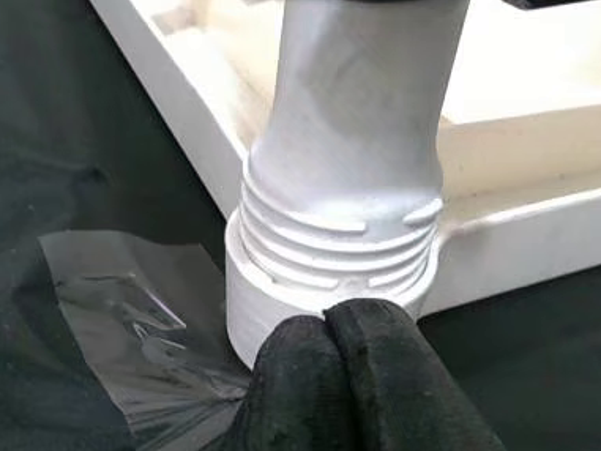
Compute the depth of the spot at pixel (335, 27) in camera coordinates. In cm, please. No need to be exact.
12 centimeters
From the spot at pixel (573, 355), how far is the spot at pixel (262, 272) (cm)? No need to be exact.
13 centimeters
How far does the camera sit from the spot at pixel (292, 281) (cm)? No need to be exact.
16 centimeters
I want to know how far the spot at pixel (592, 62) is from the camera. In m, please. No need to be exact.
0.37 meters
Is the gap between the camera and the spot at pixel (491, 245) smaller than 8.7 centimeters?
No
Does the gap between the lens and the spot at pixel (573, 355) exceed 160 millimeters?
Yes
